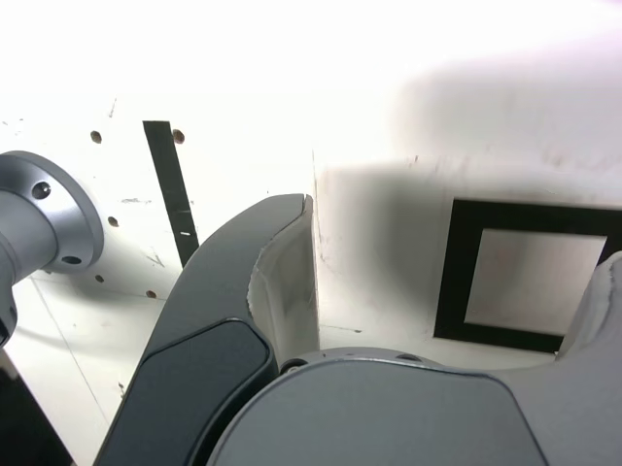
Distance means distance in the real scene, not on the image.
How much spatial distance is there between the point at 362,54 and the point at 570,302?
0.19 meters

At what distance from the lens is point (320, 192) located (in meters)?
0.23

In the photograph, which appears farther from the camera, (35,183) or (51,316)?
(51,316)

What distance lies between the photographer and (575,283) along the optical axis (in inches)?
8.51

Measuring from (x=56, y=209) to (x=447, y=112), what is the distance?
10.64 inches

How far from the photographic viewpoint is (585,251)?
0.21m

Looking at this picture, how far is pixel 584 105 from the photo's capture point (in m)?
0.17

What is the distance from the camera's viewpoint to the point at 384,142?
20.5 cm

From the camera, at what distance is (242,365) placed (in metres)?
0.07

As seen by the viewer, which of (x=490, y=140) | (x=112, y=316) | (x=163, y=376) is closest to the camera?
(x=163, y=376)

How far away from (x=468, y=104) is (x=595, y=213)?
8.8cm

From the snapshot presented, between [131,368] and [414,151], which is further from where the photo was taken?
[131,368]

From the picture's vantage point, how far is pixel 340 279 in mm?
259

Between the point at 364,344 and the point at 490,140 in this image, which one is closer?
the point at 490,140

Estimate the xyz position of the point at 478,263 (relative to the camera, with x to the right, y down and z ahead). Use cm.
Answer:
(10.2, 1.8, 22.6)

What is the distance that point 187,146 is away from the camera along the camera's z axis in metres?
0.24

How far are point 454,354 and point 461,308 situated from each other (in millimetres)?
43

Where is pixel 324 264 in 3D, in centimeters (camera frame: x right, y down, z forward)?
(1.1, 2.1, 25.6)

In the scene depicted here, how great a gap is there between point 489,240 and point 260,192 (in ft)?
0.46

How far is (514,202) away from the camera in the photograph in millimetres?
203

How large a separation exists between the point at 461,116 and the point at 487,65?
0.03 metres

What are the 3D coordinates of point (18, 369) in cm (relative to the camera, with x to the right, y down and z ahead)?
(-35.2, 16.5, 45.7)

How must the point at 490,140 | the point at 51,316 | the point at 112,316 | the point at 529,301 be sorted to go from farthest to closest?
the point at 51,316 > the point at 112,316 > the point at 529,301 > the point at 490,140
